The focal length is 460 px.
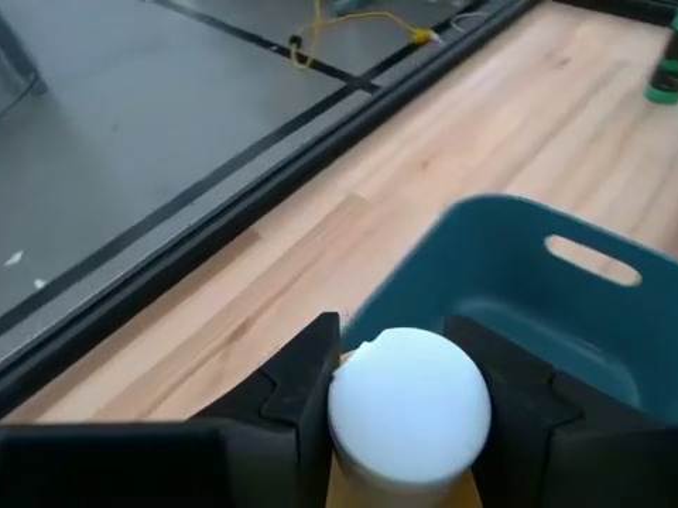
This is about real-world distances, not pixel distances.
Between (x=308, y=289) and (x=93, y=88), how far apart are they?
7.734 feet

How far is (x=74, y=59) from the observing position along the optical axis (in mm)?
2404

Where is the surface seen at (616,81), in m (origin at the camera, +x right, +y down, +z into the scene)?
(0.272, -0.169, 0.437)

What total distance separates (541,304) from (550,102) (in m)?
0.253

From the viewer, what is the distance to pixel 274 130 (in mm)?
1866

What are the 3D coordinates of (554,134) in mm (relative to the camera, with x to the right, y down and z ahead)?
(189, -105, 394)

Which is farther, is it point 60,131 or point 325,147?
point 60,131

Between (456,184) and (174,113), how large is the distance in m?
1.914

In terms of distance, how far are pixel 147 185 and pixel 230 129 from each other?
0.414m

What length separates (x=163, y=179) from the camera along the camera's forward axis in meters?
1.728

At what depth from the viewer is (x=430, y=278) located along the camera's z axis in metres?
0.248

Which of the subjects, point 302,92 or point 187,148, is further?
point 302,92

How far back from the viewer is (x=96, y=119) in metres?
2.033

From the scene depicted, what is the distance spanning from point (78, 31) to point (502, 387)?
3.204m

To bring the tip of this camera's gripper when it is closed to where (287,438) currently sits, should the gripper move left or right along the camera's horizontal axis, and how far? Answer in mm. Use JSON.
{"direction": "left", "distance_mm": 20}

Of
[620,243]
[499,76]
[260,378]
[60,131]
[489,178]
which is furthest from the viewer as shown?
[60,131]

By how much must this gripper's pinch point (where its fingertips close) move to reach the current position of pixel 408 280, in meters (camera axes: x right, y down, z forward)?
(0.022, -0.007, 0.121)

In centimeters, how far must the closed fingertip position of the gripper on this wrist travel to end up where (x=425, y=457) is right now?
4.4

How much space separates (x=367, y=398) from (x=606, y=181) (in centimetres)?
35.8

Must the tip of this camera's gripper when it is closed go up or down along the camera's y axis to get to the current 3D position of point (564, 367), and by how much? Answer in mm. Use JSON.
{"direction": "down", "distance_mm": 45}

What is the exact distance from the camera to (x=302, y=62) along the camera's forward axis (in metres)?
2.195

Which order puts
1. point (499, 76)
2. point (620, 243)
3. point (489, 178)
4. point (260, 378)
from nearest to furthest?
1. point (260, 378)
2. point (620, 243)
3. point (489, 178)
4. point (499, 76)

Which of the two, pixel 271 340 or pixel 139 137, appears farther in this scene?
pixel 139 137

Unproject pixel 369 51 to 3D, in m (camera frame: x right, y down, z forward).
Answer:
(0.147, -0.979, 2.207)

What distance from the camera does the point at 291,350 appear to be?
0.084 metres

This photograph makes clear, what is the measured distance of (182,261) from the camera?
323 mm

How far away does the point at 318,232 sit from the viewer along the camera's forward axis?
34.5 centimetres
